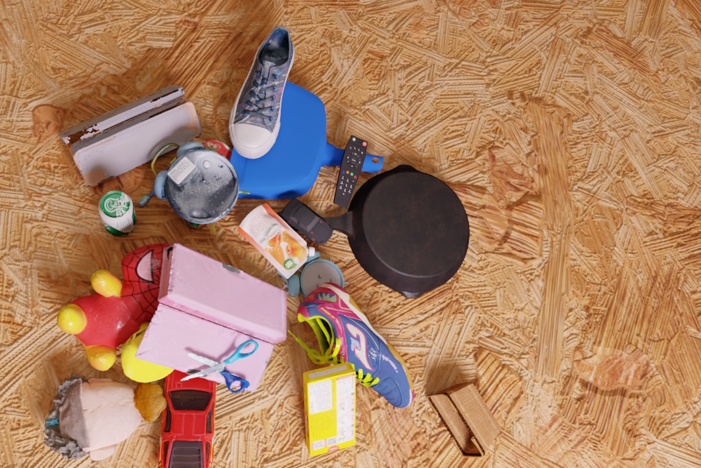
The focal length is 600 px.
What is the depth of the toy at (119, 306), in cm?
91.1
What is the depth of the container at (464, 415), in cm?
97.9
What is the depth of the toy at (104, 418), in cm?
88.1
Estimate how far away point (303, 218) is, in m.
0.98
